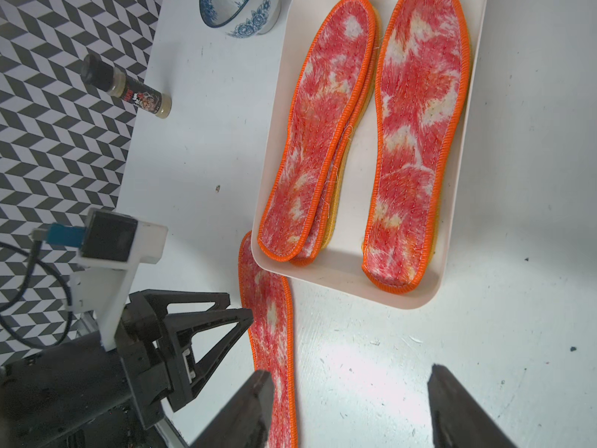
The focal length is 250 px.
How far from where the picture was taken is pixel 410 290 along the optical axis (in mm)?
188

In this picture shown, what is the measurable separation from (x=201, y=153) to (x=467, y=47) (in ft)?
1.173

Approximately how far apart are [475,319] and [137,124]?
0.649m

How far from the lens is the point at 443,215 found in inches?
7.43

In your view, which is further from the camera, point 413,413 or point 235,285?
point 235,285

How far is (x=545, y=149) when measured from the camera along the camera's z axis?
0.157 m

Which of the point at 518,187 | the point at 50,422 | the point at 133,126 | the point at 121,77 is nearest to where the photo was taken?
the point at 518,187

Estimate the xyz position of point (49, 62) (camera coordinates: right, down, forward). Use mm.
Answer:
(-429, -262, 511)

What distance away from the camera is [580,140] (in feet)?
0.479

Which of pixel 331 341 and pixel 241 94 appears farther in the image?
pixel 241 94

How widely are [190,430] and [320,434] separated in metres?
0.225

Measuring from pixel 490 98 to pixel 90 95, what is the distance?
0.682 meters

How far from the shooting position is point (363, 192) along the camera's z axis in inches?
9.37

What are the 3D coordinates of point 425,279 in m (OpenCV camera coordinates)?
(0.103, 0.042, 0.188)

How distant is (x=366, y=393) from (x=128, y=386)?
19.4 centimetres

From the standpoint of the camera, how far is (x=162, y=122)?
496 mm

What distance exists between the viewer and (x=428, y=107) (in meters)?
0.192

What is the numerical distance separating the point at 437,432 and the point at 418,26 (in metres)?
0.259

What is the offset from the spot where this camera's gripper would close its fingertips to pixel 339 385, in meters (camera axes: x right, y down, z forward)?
(0.027, 0.090, 0.138)

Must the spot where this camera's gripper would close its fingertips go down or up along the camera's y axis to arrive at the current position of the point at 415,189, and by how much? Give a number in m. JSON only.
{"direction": "up", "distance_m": 0.080}

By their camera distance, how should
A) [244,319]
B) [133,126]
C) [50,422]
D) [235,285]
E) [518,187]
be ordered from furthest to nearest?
[133,126], [235,285], [244,319], [50,422], [518,187]

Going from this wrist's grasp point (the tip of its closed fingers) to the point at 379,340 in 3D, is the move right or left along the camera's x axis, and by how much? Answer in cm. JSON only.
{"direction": "right", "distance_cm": 6.0}

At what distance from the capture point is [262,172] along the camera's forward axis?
273 mm

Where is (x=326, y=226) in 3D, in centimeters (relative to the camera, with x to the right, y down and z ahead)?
(3.0, 0.3, 24.4)

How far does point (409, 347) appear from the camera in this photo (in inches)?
7.74

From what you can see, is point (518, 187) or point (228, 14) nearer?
point (518, 187)

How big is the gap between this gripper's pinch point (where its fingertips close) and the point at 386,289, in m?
0.123
